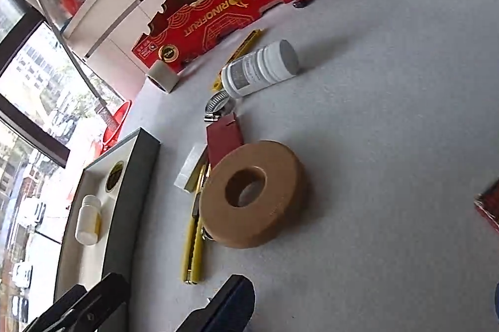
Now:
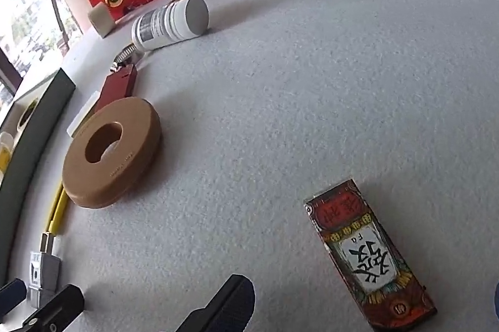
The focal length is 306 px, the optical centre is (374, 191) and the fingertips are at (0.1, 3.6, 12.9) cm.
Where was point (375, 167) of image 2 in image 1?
out of view
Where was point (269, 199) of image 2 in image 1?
[438, 205]
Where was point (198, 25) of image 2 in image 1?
[293, 65]
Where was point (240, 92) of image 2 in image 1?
[368, 121]
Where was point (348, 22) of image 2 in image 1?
[436, 44]
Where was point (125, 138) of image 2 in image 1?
[272, 178]
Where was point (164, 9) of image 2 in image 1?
[254, 56]
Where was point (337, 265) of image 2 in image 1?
out of view
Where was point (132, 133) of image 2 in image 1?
[278, 173]
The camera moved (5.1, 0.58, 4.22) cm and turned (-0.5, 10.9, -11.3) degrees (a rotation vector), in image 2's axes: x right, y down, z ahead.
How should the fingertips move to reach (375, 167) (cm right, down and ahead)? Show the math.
Same point in image 1: out of view, so can't triangulate
Estimated depth ~ 14.3 cm
Right of the camera = (x - centre x) * depth / focal length = (375 - 374) * 14.3 / 306 = 0.0 cm
Down from the camera = (y - centre y) * depth / focal length = (167 - 191) * 14.3 / 306 = -1.1 cm
Offset = (right, down, depth) - fingertips = (0.0, -1.1, 14.3) - (0.1, 3.6, 12.9) = (-0.1, -4.7, 1.4) cm
Between the fingers? no
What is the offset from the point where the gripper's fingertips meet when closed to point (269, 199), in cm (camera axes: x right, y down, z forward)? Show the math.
Same point in image 1: (438, 205)
Lens distortion: small
Without the rotation = (438, 205) rotated by (0.5, -10.9, 11.3) degrees = (376, 208)
Parallax in x = 376 - 269 = 107 px
Pixels from centre = 376 - 374 = 2 px
Depth = (focal length * move right - pixels from centre * move ahead) / parallax = (306 * 5.1 - 2 * 4.22) / 107 = (1560.6 - 8.44) / 107 = 1552.16 / 107 = 14.5 cm
Right of the camera ~ -5.2 cm
Down from the camera ~ 0.4 cm
Offset = (right, down, depth) - fingertips = (-5.2, 0.4, 14.5) - (0.1, 3.6, 12.9) = (-5.3, -3.2, 1.6) cm
Between the fingers? no
